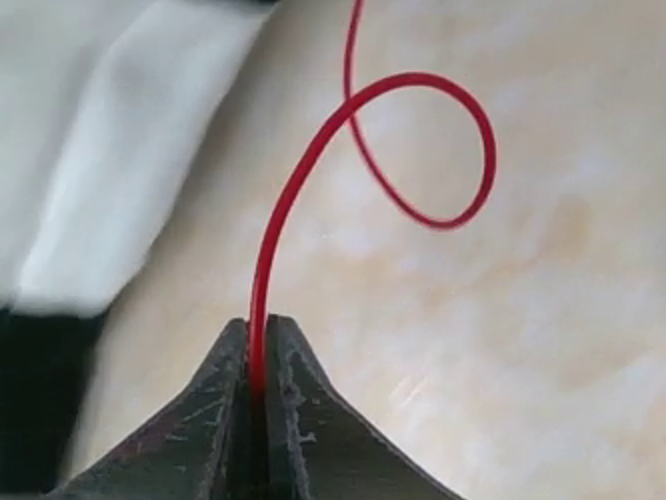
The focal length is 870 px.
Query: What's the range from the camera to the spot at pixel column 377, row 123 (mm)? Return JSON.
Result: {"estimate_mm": 307}
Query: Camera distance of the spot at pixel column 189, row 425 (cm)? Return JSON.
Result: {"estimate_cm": 9.5}
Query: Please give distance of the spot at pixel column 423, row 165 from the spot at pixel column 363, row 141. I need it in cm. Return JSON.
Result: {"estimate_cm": 2.6}
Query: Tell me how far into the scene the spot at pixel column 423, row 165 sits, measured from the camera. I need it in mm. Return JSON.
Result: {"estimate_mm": 297}
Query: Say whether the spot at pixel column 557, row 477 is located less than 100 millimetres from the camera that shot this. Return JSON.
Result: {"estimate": false}
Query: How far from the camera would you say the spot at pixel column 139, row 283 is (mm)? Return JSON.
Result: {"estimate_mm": 381}
